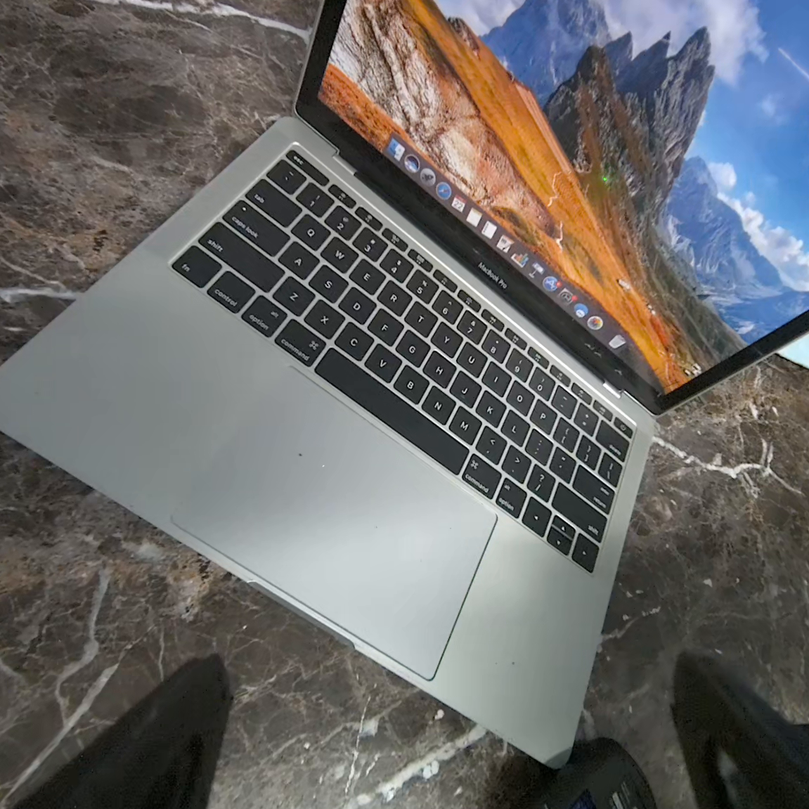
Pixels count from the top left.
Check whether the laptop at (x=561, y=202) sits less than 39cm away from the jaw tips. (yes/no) yes
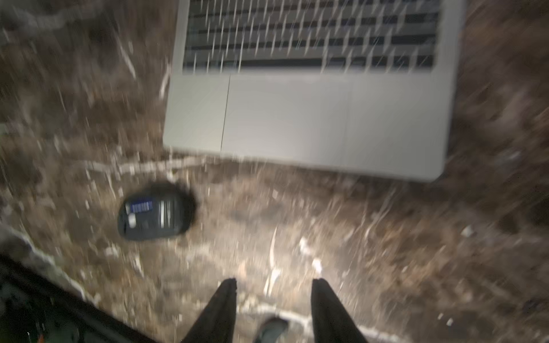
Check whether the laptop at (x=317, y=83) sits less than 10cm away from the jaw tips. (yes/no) no
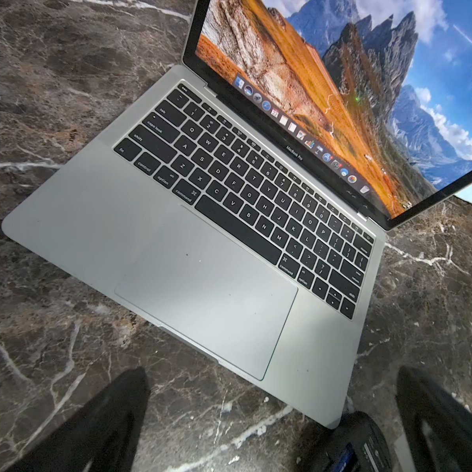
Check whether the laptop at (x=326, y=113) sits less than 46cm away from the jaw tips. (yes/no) yes
